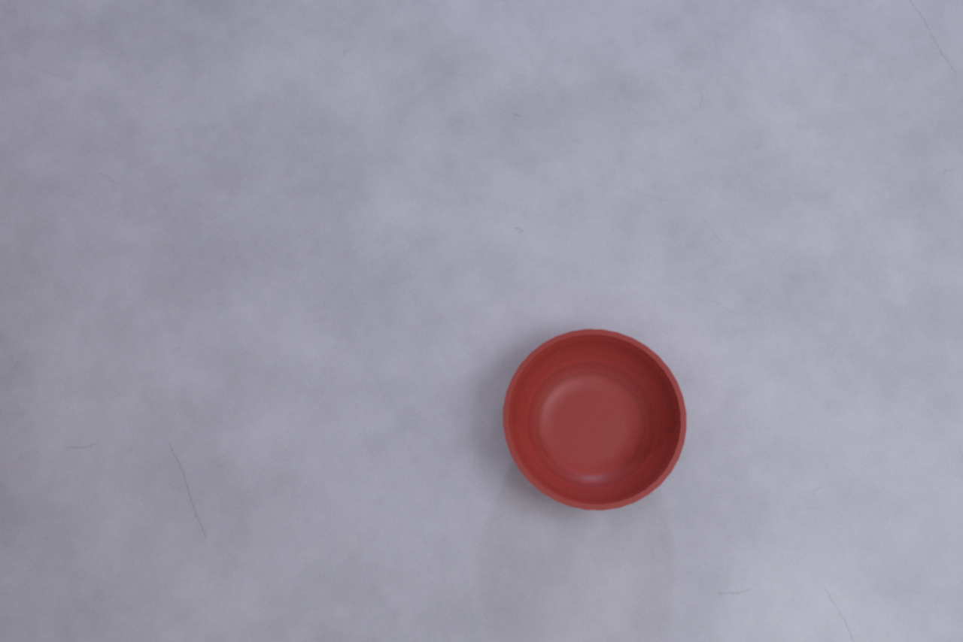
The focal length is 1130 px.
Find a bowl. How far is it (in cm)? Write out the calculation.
Pixel: (594, 419)
Opposite edges: (502, 419), (685, 419)
Size in pixels = 685 - 502 = 183 px
Real size: about 9.4 cm
Depth = focal length * real size / size in pixels = 1130 * 9.4 / 183 = 58.0 cm
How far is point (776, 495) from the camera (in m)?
0.598
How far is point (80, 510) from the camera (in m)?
0.596
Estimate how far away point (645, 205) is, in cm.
64.0
